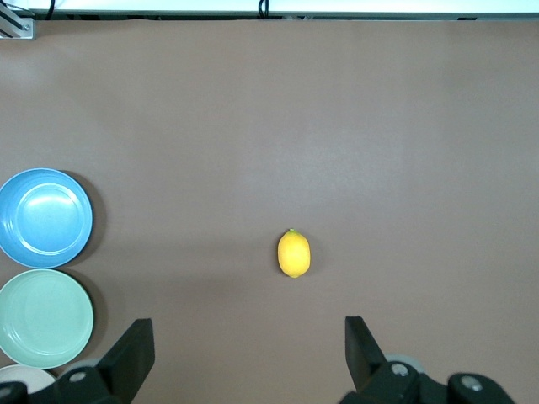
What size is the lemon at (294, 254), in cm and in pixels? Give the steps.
Actual size ~ 8.8 cm
Edge pixels: (294, 230), (294, 277)
Size in the image = 277 - 230 = 47 px
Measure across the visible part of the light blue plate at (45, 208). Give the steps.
Actual size ~ 19.9 cm
Edge pixels: (46, 168), (46, 268)
Size in the image = 268 - 168 = 100 px
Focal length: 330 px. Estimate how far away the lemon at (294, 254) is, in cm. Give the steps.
Depth = focal length * actual size / size in the image = 330 * 8.8 / 47 = 61.8 cm
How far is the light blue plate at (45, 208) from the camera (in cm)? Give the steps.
Depth = focal length * actual size / size in the image = 330 * 19.9 / 100 = 65.7 cm
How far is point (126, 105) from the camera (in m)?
0.654
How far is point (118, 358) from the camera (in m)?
0.115
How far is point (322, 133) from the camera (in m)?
0.652
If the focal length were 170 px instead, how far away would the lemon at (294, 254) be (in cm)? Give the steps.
Depth = focal length * actual size / size in the image = 170 * 8.8 / 47 = 31.8 cm
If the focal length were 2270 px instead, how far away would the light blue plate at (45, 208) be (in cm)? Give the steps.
Depth = focal length * actual size / size in the image = 2270 * 19.9 / 100 = 451.7 cm
